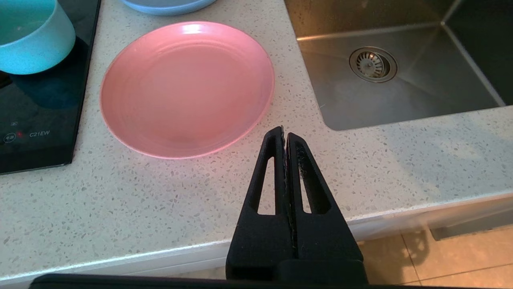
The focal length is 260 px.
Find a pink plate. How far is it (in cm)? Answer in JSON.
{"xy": [186, 86], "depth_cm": 32.9}
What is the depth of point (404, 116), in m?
0.560
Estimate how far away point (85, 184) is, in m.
0.275
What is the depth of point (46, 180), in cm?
27.8
